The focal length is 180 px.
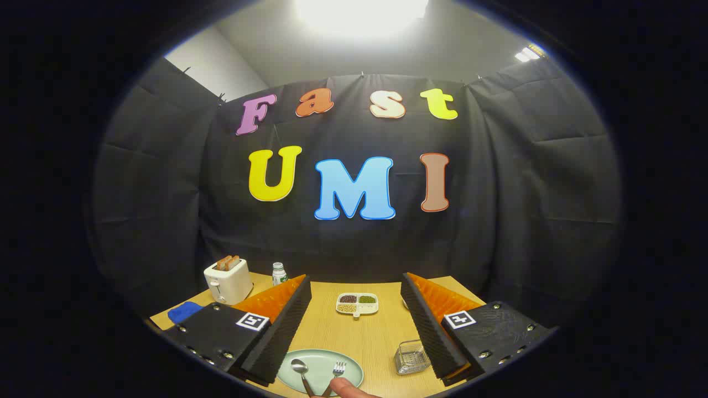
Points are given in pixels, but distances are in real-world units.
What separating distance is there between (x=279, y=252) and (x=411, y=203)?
0.466 metres

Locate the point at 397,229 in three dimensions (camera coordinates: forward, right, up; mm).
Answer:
(542, 117, -80)

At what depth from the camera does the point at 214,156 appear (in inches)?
21.83

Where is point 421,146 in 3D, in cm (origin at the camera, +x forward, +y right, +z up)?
(53.9, 20.2, 22.5)

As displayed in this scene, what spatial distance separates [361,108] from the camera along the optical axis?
0.541 m

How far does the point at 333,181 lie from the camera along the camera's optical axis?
21.41 inches

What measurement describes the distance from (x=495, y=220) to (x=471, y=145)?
12.74 inches

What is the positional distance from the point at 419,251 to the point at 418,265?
57 mm

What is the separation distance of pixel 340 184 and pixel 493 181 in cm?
54.8

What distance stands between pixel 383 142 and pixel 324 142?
188 millimetres

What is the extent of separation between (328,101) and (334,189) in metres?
0.375

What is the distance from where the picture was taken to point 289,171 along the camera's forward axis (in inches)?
21.62

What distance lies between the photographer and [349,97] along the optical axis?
1.774 feet

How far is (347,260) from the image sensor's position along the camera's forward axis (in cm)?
54.3

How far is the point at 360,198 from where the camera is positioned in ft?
1.772

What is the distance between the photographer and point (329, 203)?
1.784 feet

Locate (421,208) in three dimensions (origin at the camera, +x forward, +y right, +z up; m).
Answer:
(0.540, 0.194, -0.008)

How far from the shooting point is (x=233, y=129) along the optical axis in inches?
21.72
